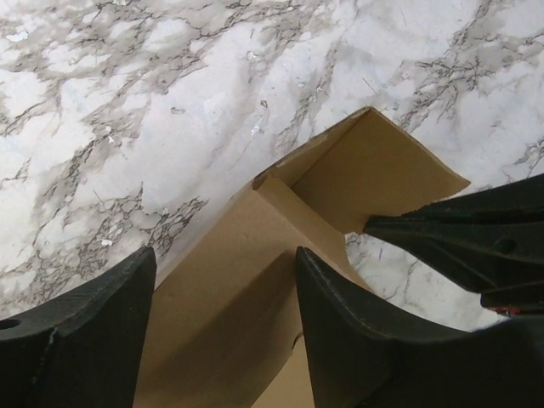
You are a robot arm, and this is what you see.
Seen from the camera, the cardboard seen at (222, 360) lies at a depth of 14.4 cm.
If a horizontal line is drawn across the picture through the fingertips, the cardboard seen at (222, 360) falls below it.
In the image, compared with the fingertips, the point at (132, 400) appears lower.
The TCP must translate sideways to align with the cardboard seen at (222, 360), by 0.1 cm to the left.
